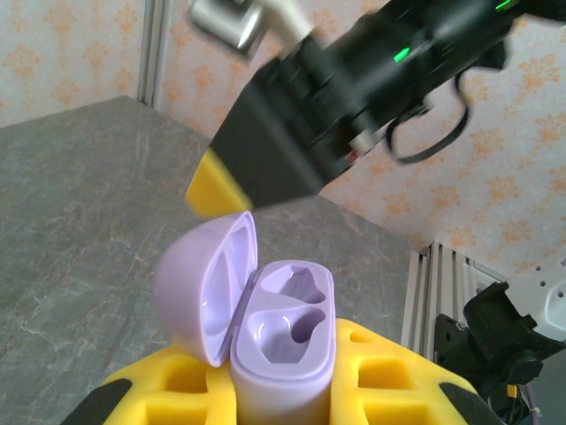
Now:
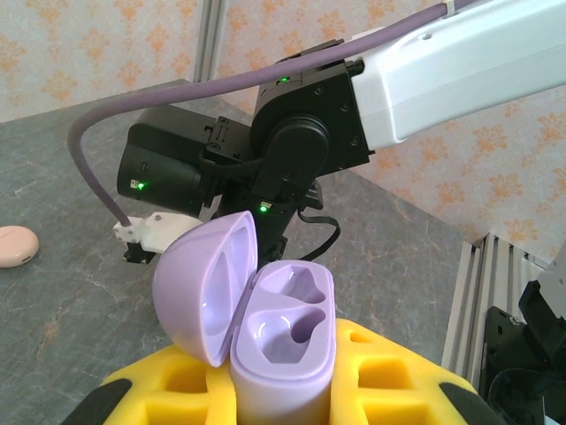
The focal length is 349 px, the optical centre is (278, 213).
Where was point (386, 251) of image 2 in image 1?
[339, 266]
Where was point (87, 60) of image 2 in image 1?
[14, 79]
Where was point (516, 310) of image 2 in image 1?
[461, 315]
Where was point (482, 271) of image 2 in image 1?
[429, 279]
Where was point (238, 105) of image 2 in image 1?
[185, 123]
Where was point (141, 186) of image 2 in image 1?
moved
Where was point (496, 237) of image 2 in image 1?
[440, 245]
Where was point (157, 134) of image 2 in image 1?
moved
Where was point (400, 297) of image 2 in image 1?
[355, 313]
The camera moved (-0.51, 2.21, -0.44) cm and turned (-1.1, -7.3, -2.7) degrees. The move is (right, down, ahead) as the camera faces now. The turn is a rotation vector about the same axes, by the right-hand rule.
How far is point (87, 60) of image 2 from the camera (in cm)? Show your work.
Same point in image 1: (14, 79)
Lens distortion: small
Without the rotation = (14, 79) rotated by (1.1, 7.3, 2.7) degrees = (82, 72)
Shift in y = 72 - 60 = 12 px
Pixels from centre = 72 - 213 = -141 px
Depth = (focal length * move down - pixels from centre * move ahead) / shift = (349 * 2.21 - (-141) * (-0.44)) / 12 = (771.29 - 62.04) / 12 = 709.25 / 12 = 59.1 cm
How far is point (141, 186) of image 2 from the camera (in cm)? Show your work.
Same point in image 1: it moved, so can't triangulate
Depth ~ 23.1 cm
